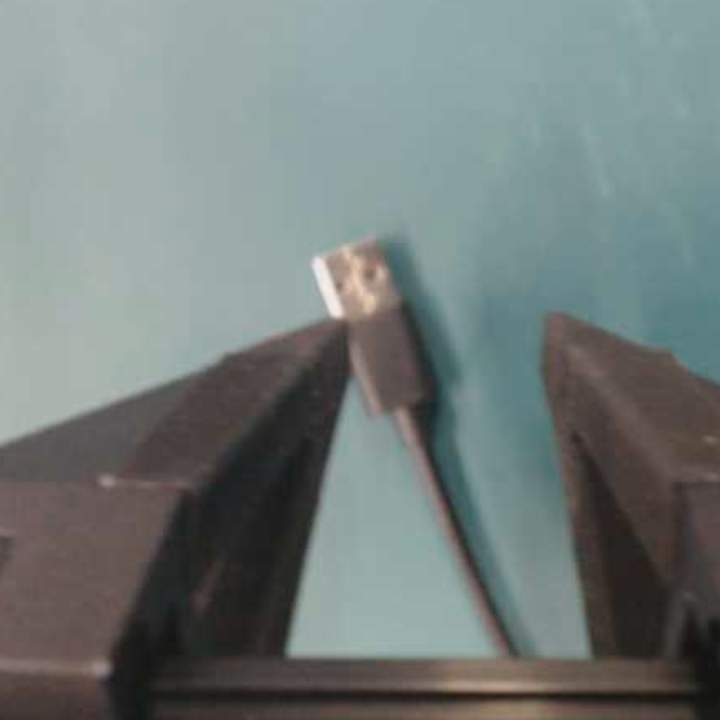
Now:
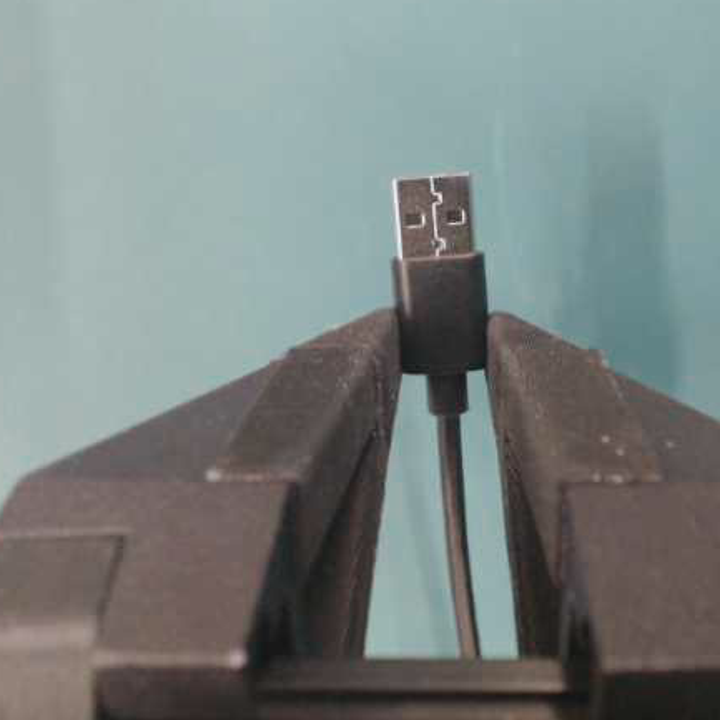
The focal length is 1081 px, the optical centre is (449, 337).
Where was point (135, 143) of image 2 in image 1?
out of view
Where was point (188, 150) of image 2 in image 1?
out of view
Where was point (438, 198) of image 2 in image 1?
moved
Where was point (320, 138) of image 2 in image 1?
out of view
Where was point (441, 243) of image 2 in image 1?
moved
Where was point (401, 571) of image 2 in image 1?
[480, 250]
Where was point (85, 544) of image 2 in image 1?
on the gripper
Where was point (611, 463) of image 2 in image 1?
on the gripper
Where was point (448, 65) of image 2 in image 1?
out of view
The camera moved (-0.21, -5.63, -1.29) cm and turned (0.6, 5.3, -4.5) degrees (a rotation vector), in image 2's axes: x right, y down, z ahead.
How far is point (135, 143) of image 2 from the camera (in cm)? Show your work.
Match in image 1: out of view, so can't triangulate
Depth by eye: about 20.6 cm
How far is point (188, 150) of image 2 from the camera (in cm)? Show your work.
Match in image 1: out of view, so can't triangulate
Depth by eye: about 20.5 cm
